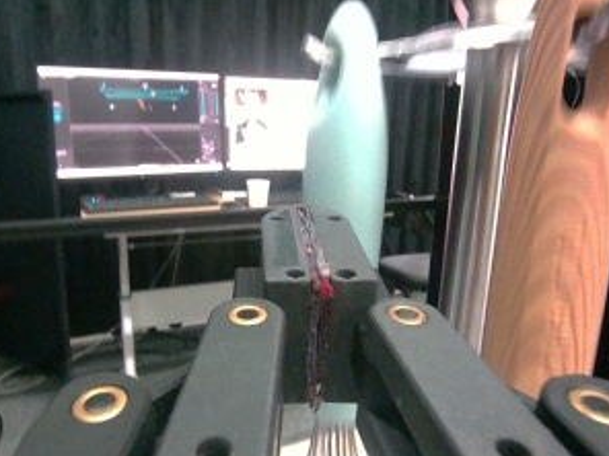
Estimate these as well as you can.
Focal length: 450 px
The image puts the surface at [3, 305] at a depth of 1.66 m.
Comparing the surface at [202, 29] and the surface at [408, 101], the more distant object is the surface at [408, 101].
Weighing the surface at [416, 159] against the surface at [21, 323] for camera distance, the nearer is the surface at [21, 323].
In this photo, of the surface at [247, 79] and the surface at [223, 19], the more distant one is the surface at [223, 19].
